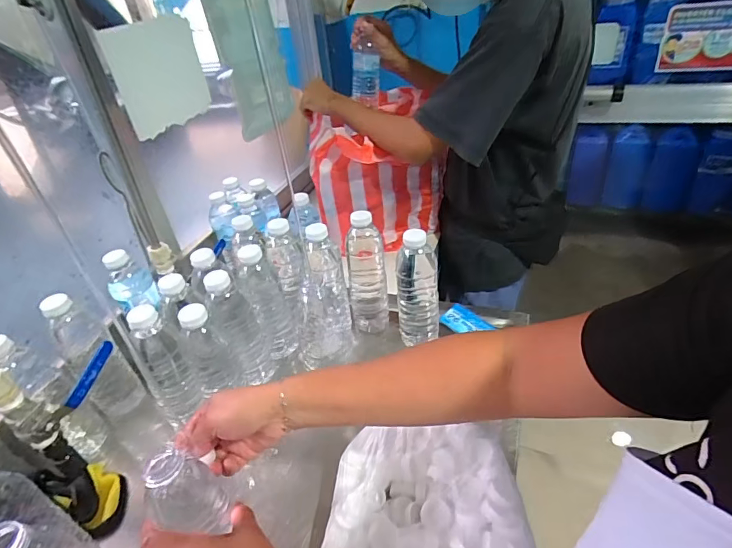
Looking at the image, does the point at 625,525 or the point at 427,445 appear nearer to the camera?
the point at 625,525

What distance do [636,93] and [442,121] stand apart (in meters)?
0.772

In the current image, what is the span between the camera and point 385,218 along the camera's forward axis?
3.091 ft

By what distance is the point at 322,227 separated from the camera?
617 mm

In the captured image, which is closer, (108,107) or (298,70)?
(108,107)

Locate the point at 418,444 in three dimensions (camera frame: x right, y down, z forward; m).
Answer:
(0.061, 0.200, 0.510)

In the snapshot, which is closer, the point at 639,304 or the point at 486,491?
the point at 639,304

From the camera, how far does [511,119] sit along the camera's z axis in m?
0.713

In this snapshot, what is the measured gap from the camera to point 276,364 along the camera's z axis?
0.697 meters

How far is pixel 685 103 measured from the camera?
1175 mm

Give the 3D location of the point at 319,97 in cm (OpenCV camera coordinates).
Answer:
(-9.7, -36.5, 90.0)

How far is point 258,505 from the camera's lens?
0.527 metres

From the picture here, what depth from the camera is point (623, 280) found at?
6.601 feet

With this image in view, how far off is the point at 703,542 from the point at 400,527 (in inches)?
12.73

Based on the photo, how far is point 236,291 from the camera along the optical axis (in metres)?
0.585

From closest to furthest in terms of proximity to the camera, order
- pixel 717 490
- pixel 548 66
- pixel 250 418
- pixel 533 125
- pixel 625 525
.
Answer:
pixel 717 490 → pixel 625 525 → pixel 250 418 → pixel 548 66 → pixel 533 125

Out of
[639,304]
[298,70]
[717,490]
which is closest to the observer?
[717,490]

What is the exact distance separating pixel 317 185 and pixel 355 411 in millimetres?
592

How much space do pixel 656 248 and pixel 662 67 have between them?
1.174 meters

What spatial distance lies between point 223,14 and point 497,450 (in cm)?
92.8

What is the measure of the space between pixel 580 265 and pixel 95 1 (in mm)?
2420

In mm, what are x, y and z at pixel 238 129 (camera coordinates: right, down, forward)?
(-279, -317, 952)

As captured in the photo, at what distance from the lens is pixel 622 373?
0.313 m
